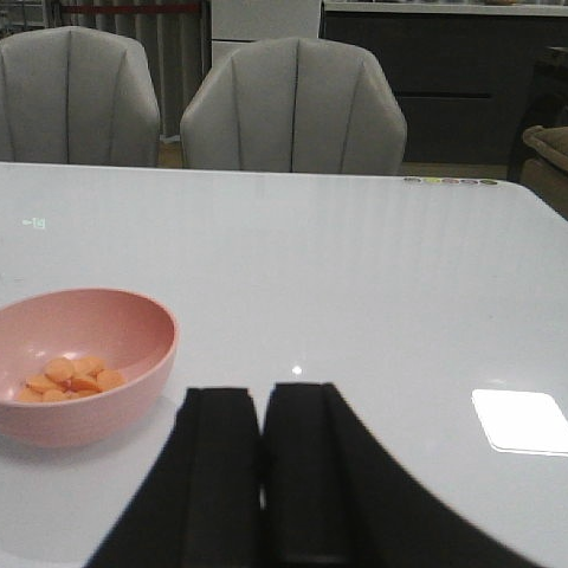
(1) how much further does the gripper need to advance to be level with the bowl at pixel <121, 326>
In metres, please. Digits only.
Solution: 0.282
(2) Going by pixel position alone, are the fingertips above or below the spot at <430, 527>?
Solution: above
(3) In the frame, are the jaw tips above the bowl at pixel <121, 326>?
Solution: no
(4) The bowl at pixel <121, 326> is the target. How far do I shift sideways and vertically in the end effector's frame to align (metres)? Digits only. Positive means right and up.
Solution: (-0.096, -0.114)
